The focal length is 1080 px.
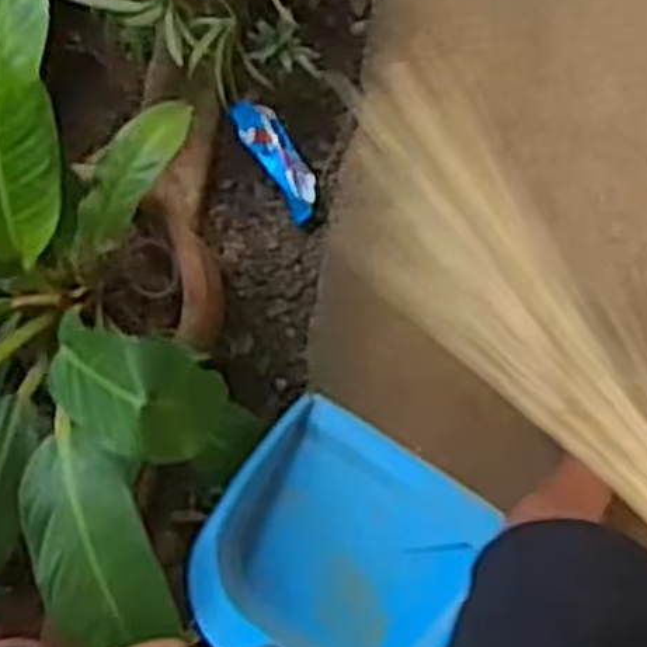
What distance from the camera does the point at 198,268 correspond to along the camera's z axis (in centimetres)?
120.2

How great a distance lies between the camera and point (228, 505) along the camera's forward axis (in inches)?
43.04

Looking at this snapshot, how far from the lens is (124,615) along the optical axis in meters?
1.020

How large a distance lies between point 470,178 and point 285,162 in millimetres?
541

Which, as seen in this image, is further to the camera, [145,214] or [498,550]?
[145,214]

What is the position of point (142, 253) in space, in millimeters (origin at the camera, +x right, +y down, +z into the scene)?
(-199, -78, 1222)

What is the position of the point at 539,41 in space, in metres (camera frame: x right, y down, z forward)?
(0.262, -0.342, 1.302)

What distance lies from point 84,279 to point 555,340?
611mm

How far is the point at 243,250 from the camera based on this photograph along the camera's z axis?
4.654ft

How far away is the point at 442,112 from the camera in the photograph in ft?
3.094

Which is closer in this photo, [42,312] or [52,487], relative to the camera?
[52,487]

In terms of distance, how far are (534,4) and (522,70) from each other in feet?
0.265

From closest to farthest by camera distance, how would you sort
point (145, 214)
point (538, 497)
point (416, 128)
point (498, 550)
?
point (498, 550)
point (416, 128)
point (538, 497)
point (145, 214)

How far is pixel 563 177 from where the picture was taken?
1287mm

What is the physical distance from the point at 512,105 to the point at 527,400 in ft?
2.120

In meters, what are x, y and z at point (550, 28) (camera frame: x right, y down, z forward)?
(0.275, -0.356, 1.299)

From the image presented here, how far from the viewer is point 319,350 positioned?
138.7 centimetres

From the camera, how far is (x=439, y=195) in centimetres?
87.7

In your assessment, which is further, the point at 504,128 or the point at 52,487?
the point at 504,128

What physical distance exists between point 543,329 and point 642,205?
1.879ft

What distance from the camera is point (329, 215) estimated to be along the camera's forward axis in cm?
138.2

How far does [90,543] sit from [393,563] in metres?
0.304

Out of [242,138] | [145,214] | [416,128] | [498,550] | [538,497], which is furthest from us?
[242,138]
